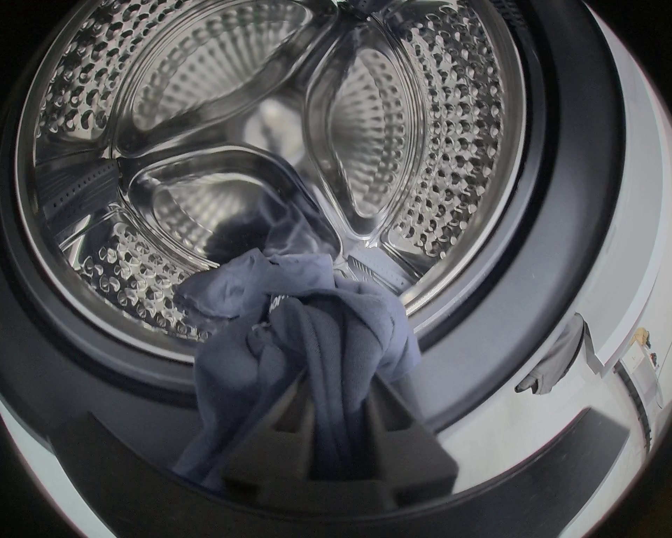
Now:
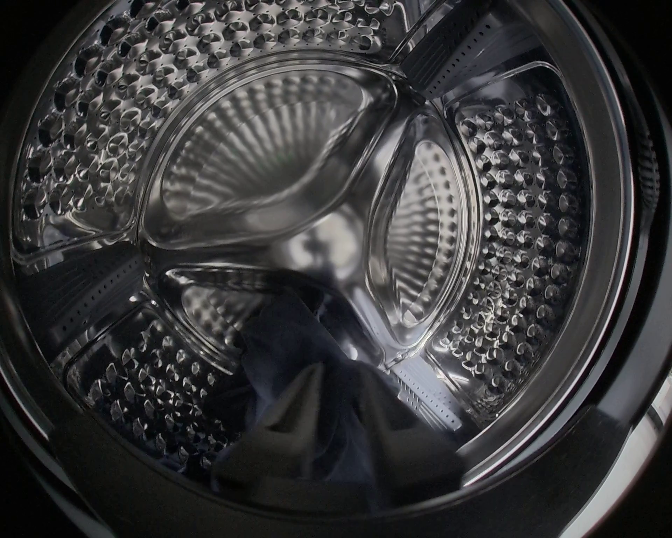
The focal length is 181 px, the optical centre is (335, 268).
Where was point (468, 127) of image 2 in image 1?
[406, 35]
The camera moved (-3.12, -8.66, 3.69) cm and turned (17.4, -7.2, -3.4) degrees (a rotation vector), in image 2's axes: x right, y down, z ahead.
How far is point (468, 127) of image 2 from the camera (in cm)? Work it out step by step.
Same point in image 1: (406, 35)
Lens distortion: too large to triangulate
Depth by eye ≈ 15.0 cm
